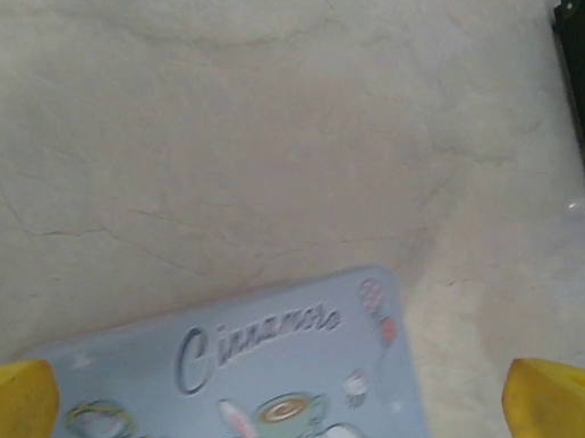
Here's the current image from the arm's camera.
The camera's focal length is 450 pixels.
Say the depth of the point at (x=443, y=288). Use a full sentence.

Looking through the camera, the point at (x=443, y=288) is about 38.3 cm away.

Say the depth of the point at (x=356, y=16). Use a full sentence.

Looking through the camera, the point at (x=356, y=16) is about 37.8 cm away.

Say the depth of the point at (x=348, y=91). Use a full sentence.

Looking through the camera, the point at (x=348, y=91) is about 35.4 cm away.

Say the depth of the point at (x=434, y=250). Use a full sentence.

Looking through the camera, the point at (x=434, y=250) is about 38.4 cm away.

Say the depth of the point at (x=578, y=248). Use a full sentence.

Looking through the camera, the point at (x=578, y=248) is about 56.3 cm away.

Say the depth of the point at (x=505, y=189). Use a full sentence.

Looking through the camera, the point at (x=505, y=189) is about 47.8 cm away.

